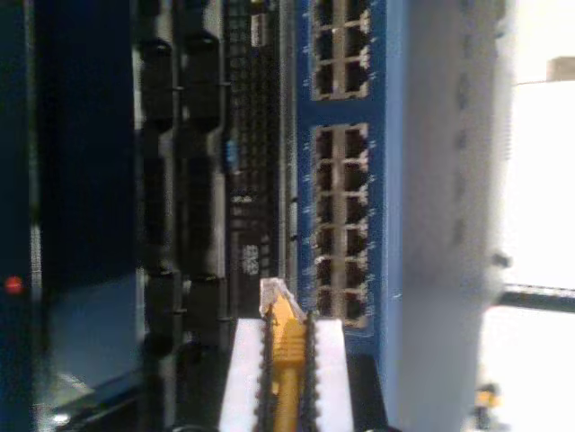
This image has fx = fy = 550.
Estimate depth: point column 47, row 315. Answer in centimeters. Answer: 35.1 cm
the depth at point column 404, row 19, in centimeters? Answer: 23.4 cm
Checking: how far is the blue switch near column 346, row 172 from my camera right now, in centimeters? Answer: 23.5 cm
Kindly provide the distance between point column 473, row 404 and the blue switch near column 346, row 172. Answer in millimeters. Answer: 276 mm
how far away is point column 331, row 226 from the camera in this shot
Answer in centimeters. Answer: 24.2 cm
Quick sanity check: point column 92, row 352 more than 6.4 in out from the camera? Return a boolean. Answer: true
